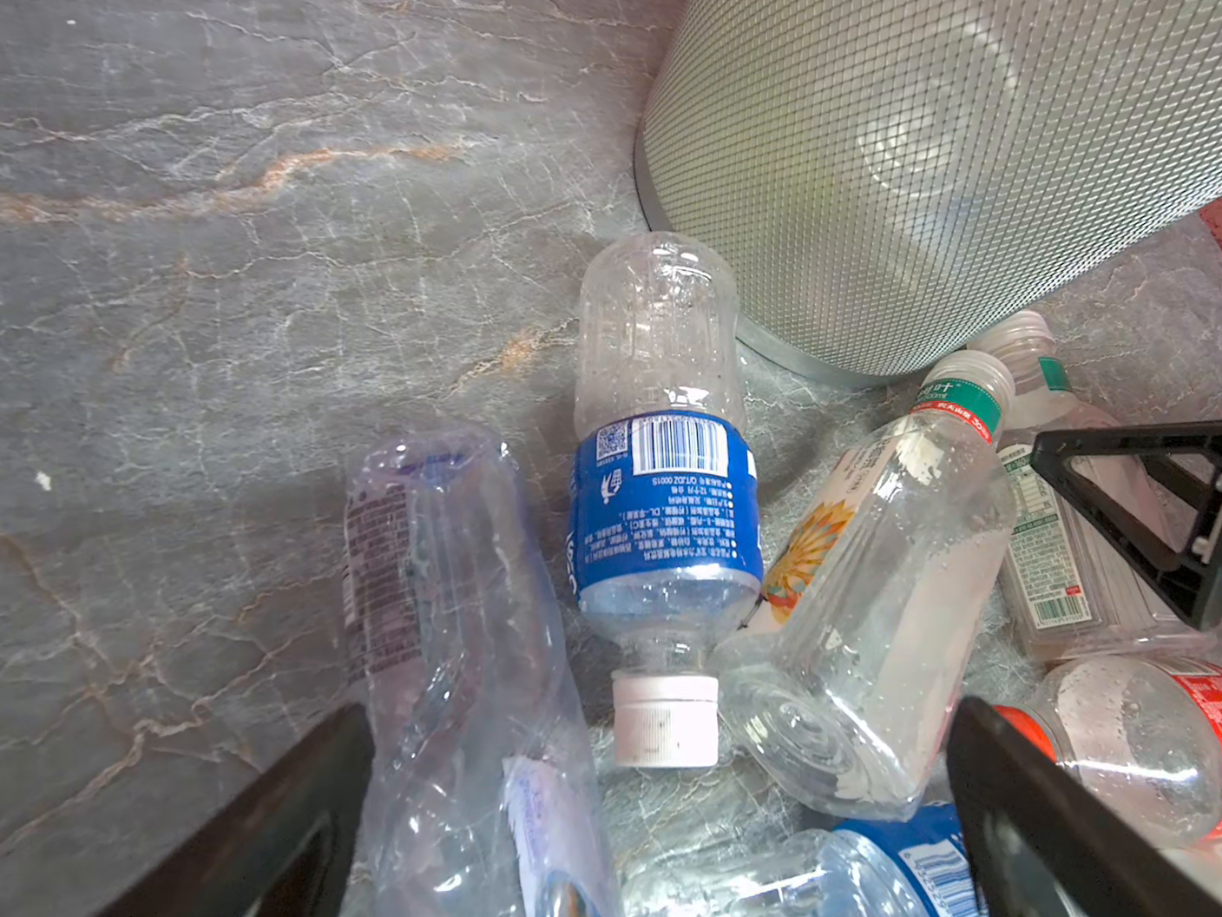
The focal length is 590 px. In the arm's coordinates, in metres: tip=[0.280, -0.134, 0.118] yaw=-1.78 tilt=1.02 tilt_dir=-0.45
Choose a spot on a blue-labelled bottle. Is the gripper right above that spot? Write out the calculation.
Blue-labelled bottle: at (662, 540)
Going straight down, the gripper lands at: (560, 745)
Offset right in the image ~ 0.023 m
Offset up in the image ~ 0.048 m
Image right, in the arm's axes = (cos(yaw), sin(yaw)) = (cos(-1.78), sin(-1.78)) = (-0.208, -0.978)
Image up, in the arm's axes = (-sin(yaw), cos(yaw)) = (0.978, -0.208)
Move = offset right * image right + offset up * image up = 0.023 * (-0.208, -0.978) + 0.048 * (0.978, -0.208) = (0.042, -0.032) m
Goal = tip + move = (0.280, -0.134) + (0.042, -0.032) = (0.322, -0.166) m
Distance to move = sqrt(0.042**2 + (-0.032)**2) = 0.053 m
Lined up (within 0.02 m)? 0.053 >= 0.02, so no
